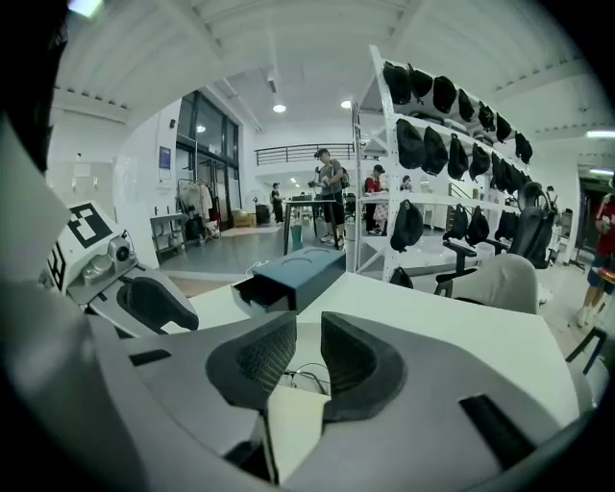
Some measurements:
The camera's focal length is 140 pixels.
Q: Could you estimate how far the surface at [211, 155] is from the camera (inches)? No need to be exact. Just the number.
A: 145
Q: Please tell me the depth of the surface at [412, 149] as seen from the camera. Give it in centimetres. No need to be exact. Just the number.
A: 52
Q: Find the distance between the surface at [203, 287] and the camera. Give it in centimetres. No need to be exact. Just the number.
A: 133
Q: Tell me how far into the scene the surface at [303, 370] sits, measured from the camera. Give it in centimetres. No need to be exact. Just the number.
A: 17
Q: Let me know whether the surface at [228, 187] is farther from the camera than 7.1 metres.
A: nope
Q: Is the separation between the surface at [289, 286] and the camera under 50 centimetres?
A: yep
